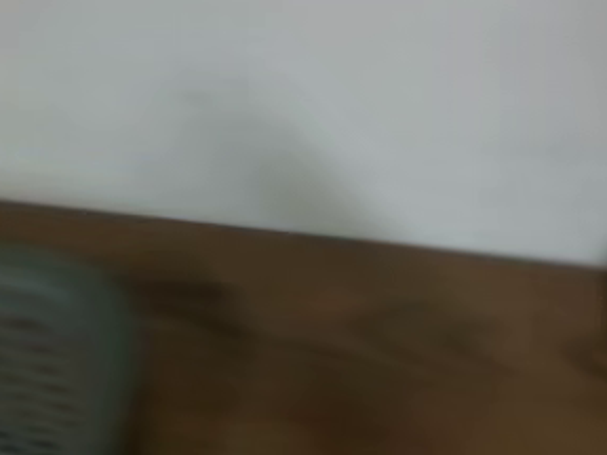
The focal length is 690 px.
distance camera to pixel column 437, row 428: 22.9 inches.
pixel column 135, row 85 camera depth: 24.1 inches.
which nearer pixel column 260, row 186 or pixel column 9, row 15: Pixel column 9, row 15.
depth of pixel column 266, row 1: 20.8 inches.
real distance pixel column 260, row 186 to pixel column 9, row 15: 10.5 inches.
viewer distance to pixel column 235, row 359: 24.7 inches.
